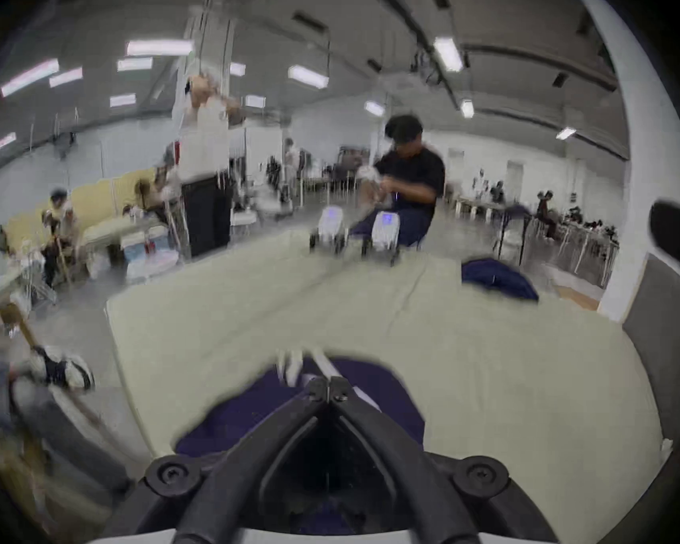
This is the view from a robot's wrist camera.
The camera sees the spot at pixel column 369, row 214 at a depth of 1.395 m.
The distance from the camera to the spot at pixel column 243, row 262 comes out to 0.872 m.
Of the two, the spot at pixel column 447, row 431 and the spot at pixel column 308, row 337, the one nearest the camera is the spot at pixel column 447, row 431.
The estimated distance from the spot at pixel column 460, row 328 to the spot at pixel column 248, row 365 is 0.502 m.
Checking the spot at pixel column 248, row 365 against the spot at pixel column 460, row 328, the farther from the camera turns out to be the spot at pixel column 460, row 328.
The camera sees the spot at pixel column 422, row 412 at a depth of 0.313 m.
